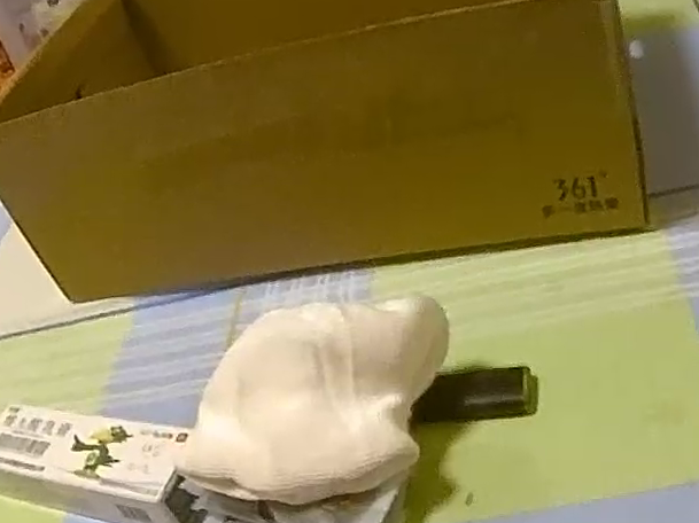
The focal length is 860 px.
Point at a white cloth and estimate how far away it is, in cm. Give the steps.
Location: (305, 404)
Opposite edges: (307, 304), (319, 500)
Span in the image = √((319 − 307)² + (500 − 304)²) = 196 px
Actual span ≈ 7.5 cm
Distance = focal length × actual span ÷ span in the image = 860 × 7.5 ÷ 196 = 32.9 cm
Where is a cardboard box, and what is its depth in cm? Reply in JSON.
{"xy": [395, 72], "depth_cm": 35.4}
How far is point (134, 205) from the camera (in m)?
0.429
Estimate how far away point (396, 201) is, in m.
0.410
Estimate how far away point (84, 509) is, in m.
0.371
